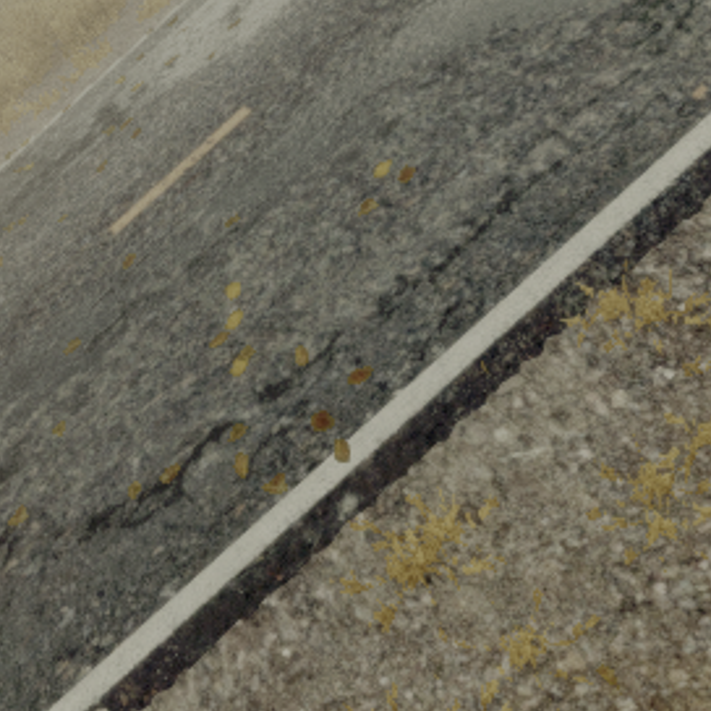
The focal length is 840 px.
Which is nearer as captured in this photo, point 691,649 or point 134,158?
point 691,649

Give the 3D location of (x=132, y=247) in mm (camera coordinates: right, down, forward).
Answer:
(-1781, -816, 6614)

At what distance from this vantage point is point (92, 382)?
5669 mm

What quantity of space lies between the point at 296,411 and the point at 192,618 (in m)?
1.27

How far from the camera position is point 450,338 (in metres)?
4.51

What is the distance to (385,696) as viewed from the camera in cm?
349

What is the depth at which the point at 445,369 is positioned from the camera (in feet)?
14.4

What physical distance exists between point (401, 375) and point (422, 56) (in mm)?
2891

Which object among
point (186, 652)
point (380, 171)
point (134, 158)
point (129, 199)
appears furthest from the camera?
point (134, 158)

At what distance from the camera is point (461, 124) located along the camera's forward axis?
5620 mm

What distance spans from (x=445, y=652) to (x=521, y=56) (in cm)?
395

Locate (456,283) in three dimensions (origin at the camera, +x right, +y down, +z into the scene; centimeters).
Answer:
(53, -36, 474)

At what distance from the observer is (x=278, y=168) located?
20.7 ft

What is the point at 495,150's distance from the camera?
5302mm

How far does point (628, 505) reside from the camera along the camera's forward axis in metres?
3.61

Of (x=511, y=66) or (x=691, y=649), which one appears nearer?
(x=691, y=649)

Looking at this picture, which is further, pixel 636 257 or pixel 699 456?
pixel 636 257

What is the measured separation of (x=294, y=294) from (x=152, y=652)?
2346 millimetres

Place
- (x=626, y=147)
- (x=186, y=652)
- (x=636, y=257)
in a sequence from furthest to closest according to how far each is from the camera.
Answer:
1. (x=626, y=147)
2. (x=636, y=257)
3. (x=186, y=652)

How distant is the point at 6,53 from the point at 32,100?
223 centimetres

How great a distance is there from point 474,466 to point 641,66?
2.65 m

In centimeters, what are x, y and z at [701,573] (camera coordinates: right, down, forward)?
(133, 87, 328)

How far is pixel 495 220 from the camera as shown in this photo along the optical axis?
4.92 meters
